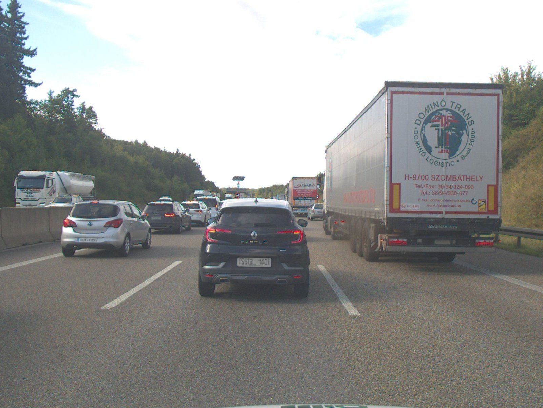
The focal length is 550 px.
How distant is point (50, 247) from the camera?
17743mm

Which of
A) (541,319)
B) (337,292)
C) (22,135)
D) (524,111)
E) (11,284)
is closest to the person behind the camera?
(541,319)

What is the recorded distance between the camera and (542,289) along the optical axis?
9.88m

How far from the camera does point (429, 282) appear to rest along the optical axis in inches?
442

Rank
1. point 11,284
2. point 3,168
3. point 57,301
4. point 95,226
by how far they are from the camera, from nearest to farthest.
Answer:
point 57,301 → point 11,284 → point 95,226 → point 3,168

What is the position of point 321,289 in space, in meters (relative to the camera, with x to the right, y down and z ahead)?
(0.90, 1.45, 9.78)

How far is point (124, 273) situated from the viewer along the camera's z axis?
11.6 meters

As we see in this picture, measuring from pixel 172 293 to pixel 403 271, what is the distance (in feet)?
18.3

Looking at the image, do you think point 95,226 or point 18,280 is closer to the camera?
point 18,280

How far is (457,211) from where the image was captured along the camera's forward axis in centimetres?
1165

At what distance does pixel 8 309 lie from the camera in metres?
7.84

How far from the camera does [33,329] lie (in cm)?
666

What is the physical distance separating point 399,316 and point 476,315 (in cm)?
113

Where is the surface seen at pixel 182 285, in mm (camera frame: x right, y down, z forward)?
(-1621, 1417, 10069)

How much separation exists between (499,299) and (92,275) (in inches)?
307

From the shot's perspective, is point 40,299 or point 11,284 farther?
point 11,284

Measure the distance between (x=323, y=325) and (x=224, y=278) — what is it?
211 cm

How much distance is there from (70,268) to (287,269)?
242 inches

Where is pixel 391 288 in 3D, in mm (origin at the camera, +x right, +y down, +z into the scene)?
(2190, 1464, 9936)

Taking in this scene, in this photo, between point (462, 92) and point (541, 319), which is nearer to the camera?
point (541, 319)

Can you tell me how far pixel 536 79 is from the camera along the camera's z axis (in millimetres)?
52386

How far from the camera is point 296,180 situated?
185ft

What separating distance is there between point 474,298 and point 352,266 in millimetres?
4425
